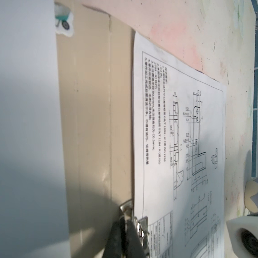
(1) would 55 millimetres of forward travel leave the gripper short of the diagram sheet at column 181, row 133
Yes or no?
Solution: yes
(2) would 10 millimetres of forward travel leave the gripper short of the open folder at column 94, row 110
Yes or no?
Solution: yes
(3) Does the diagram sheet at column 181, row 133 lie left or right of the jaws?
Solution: right
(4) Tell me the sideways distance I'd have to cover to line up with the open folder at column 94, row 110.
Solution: left by 0.015 metres
